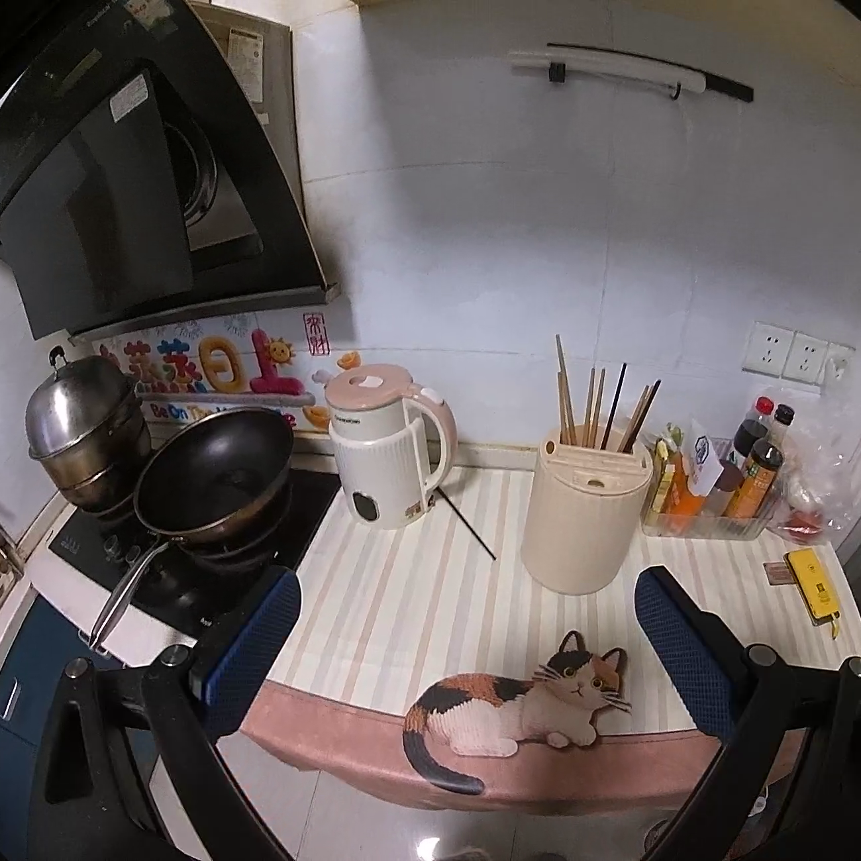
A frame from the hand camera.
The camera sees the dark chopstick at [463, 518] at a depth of 61.8cm.
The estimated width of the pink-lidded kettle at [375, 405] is 17.1cm.
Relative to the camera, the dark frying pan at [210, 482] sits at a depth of 60.1cm.
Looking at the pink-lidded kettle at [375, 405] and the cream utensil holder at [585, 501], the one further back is the pink-lidded kettle.
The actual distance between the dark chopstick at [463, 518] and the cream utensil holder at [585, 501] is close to 25.6cm.
